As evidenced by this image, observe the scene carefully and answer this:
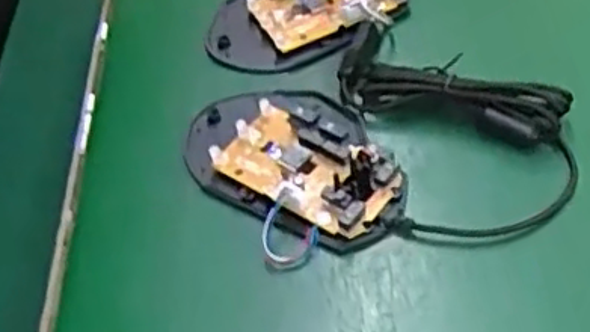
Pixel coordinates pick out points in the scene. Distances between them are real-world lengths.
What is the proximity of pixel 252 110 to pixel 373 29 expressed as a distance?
0.080 metres

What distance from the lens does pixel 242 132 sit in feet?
1.316

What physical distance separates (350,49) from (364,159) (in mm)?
87

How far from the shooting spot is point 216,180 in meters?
0.394

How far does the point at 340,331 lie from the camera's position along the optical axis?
1.127 ft

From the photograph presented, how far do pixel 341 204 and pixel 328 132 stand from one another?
0.040m

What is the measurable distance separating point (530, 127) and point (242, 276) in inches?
5.76

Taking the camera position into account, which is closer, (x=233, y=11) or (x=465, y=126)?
(x=465, y=126)

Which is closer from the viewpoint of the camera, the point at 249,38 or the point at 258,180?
the point at 258,180

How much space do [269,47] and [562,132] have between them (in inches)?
6.34

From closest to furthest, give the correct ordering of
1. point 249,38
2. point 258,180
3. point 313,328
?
point 313,328
point 258,180
point 249,38

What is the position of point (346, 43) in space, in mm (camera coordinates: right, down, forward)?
(27, -64, 441)

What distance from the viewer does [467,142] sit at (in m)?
0.392

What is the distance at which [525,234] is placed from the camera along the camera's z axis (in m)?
0.362

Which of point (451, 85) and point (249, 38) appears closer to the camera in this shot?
point (451, 85)

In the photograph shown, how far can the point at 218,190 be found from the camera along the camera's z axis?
1.283 ft

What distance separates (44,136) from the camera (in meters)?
0.412

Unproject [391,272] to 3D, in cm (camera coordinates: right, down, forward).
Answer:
(4.0, 4.4, 35.5)

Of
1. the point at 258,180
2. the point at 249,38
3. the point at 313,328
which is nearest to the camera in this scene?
the point at 313,328

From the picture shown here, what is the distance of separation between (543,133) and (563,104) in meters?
0.016

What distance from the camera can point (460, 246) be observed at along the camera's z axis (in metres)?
0.359

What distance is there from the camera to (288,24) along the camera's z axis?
0.450m

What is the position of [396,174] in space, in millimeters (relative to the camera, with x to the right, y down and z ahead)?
(45, 4, 377)
